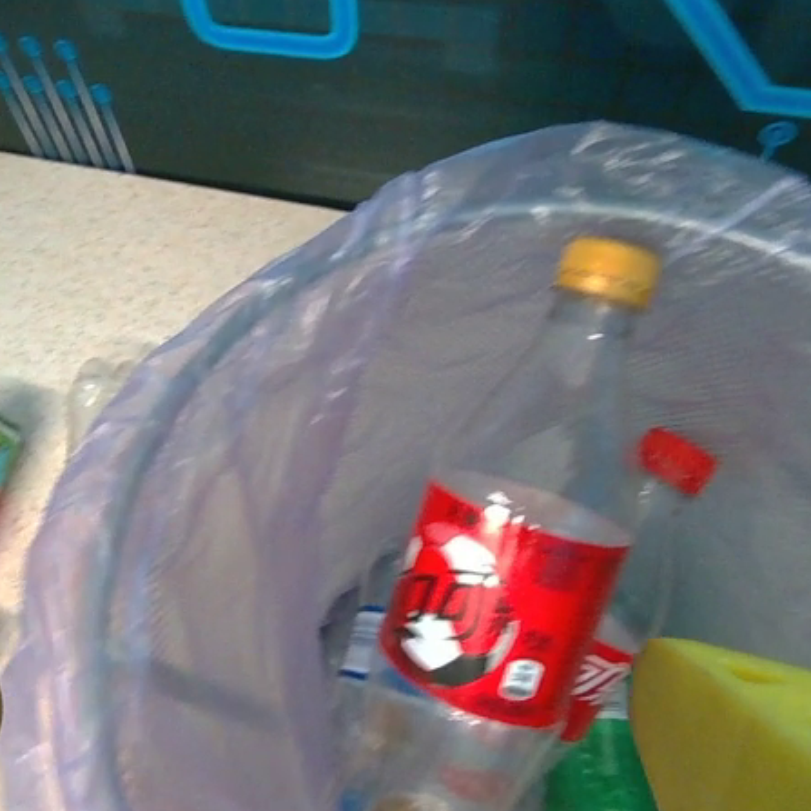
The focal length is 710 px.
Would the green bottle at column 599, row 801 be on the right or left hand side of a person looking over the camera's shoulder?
right
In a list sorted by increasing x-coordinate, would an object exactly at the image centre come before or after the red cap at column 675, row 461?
before
